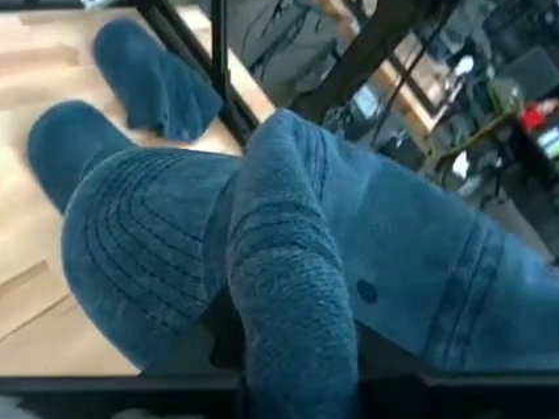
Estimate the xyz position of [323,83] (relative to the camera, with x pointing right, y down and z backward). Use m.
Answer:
(0.064, -0.188, -0.658)

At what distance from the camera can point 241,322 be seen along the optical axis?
0.07m

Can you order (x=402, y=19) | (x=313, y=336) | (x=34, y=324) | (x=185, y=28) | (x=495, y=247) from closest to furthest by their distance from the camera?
1. (x=313, y=336)
2. (x=495, y=247)
3. (x=34, y=324)
4. (x=402, y=19)
5. (x=185, y=28)

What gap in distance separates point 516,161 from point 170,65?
427.4cm

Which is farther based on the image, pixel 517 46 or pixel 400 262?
pixel 517 46

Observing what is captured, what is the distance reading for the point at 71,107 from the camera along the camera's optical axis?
1.586ft

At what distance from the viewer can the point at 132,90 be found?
0.60 metres

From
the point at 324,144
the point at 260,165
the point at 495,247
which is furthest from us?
the point at 495,247

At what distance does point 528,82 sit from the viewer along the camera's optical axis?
407.4cm

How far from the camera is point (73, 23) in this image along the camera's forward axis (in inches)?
24.12

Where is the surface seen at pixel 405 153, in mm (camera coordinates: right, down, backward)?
(671, -303, -2428)

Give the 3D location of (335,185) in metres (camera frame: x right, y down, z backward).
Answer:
(0.018, -0.008, -0.150)

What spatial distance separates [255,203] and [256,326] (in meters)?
0.03

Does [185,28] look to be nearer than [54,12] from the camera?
No

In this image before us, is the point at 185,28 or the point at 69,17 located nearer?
the point at 69,17

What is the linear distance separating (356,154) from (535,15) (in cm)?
480.3

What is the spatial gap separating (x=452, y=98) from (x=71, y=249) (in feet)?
6.88

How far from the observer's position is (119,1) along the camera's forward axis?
0.71 metres

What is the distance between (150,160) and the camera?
166 millimetres

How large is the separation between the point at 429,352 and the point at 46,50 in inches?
23.66

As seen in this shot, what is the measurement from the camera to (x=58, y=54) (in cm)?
56.3

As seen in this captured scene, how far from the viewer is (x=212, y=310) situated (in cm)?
7.8

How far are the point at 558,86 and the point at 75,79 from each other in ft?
14.94
